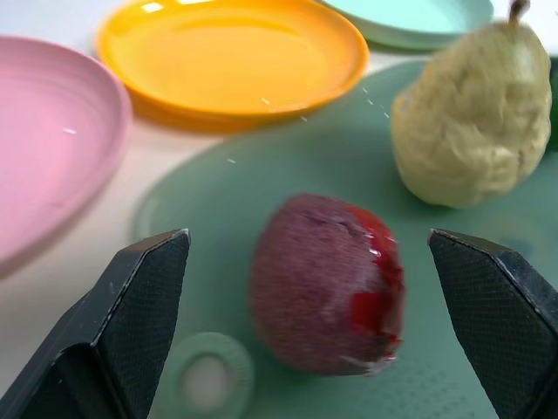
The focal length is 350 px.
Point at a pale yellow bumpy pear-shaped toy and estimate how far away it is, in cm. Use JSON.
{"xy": [472, 122], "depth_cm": 14.1}
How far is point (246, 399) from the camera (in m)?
0.12
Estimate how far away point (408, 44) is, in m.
0.30
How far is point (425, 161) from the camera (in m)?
0.16
